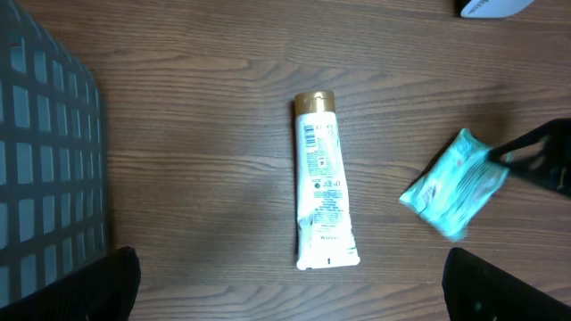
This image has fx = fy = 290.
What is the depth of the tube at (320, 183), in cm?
34.1
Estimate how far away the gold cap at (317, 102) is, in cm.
34.2
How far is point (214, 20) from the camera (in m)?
0.36
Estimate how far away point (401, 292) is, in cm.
38.3
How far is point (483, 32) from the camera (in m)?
0.41
